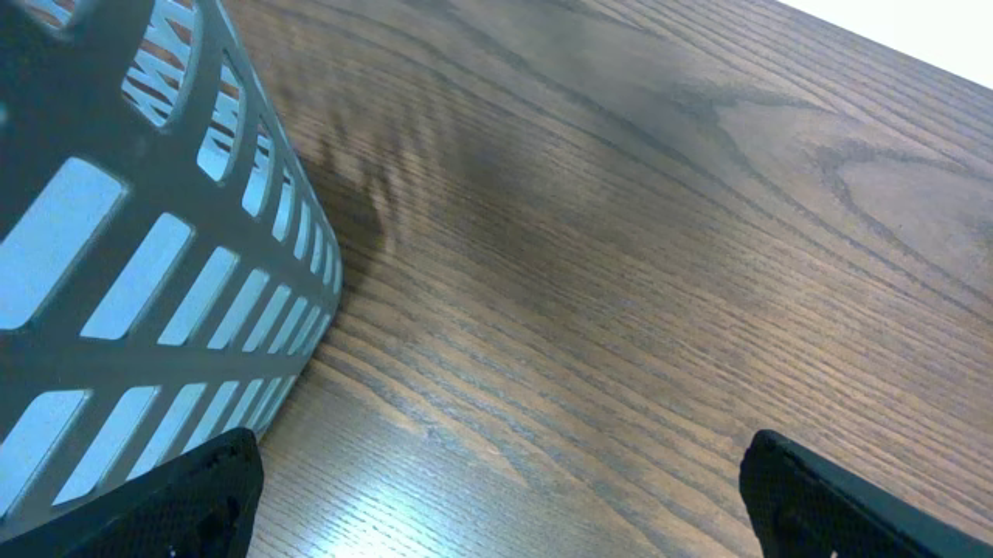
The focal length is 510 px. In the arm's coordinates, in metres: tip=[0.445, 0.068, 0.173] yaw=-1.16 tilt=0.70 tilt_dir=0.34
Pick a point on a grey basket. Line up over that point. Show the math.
Grey basket: pixel (171, 258)
Spot straight below the gripper: (478, 425)
Gap right in the picture: about -0.064 m
Gap up in the picture: about 0.038 m
Picture right, in the arm's axes = (cos(yaw), sin(yaw)) = (cos(-1.16), sin(-1.16)) = (0.399, -0.917)
Picture up, in the arm's axes = (-sin(yaw), cos(yaw)) = (0.917, 0.399)
Move = gap right * picture right + gap up * picture up = -0.064 * (0.399, -0.917) + 0.038 * (0.917, 0.399) = (0.009, 0.074) m
New position = tip + move = (0.445, 0.068) + (0.009, 0.074) = (0.454, 0.142) m
Length of the move = sqrt(0.009^2 + 0.074^2) = 0.075 m
Already lined up (within 0.02 m)? 0.075 >= 0.02, so no
